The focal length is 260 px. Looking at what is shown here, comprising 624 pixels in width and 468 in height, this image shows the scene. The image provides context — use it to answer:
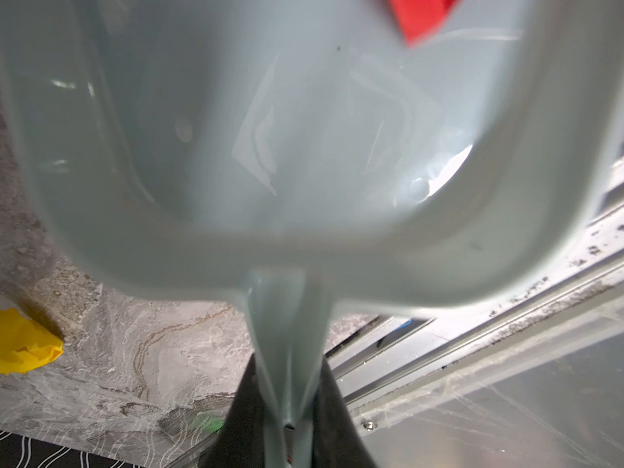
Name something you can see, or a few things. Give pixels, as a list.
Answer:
- dustpan (288, 162)

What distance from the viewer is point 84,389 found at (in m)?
0.231

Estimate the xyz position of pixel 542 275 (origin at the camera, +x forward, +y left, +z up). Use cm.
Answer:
(12.6, -10.1, -1.7)

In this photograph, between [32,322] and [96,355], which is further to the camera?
[96,355]

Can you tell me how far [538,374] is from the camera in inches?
6.61

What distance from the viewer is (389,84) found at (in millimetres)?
70

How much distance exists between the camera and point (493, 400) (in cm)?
19.0

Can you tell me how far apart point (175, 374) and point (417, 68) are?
9.35 inches

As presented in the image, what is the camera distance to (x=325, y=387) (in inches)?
3.09

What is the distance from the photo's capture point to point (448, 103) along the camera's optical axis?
0.071 m

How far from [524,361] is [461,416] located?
0.245ft

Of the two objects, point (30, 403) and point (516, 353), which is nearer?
point (516, 353)

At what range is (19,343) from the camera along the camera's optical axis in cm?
15.0

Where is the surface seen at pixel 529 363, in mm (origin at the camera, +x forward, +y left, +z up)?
(162, -121, -68)

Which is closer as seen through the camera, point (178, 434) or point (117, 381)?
point (117, 381)

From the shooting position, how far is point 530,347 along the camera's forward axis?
15.2 centimetres

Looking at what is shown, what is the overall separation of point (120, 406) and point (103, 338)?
0.121m

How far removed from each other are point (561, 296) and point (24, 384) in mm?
412
